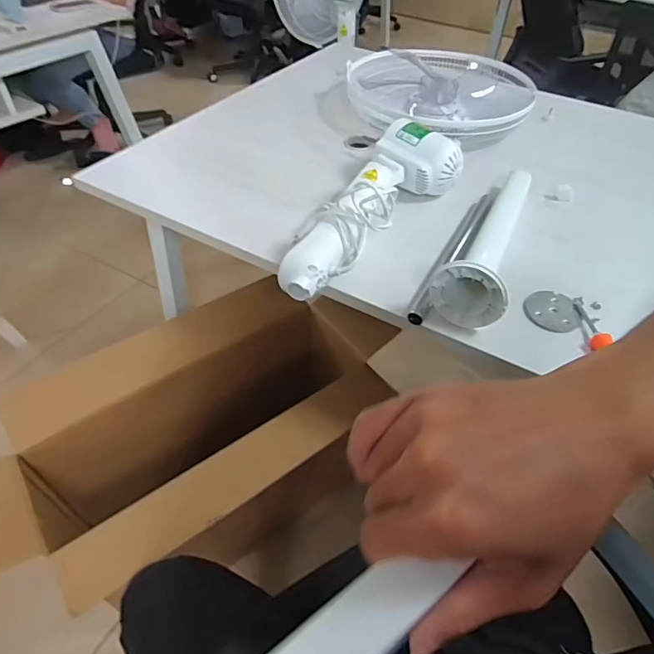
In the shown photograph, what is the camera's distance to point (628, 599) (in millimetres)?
546

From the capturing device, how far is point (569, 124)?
3.724 feet

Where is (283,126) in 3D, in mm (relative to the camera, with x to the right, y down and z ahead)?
(-108, -502, 1172)

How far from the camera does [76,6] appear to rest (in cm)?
190.4

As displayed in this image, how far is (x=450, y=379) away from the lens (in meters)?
0.878

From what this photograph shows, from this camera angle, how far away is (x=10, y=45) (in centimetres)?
164.1

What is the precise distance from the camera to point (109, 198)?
95.9 cm

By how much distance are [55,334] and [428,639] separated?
2.038 metres

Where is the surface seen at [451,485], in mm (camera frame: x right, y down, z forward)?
(44, 56, 167)

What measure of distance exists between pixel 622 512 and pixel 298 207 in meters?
1.288

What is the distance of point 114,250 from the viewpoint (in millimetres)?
2023

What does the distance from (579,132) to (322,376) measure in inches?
34.41

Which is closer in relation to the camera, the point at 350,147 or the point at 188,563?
the point at 188,563

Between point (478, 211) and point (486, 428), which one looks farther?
point (478, 211)

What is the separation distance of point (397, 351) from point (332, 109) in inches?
26.84

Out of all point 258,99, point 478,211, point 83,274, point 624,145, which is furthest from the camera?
point 83,274

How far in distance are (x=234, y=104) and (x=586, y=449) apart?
1.366 meters

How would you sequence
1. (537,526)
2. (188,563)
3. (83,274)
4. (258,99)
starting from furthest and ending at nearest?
1. (83,274)
2. (258,99)
3. (188,563)
4. (537,526)

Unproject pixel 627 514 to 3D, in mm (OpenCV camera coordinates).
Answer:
(902, 562, 1382)

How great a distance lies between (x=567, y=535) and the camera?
17.0 centimetres

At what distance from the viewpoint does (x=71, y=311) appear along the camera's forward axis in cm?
195.7

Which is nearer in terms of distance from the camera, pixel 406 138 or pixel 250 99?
pixel 406 138

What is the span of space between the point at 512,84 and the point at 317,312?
79.5 cm
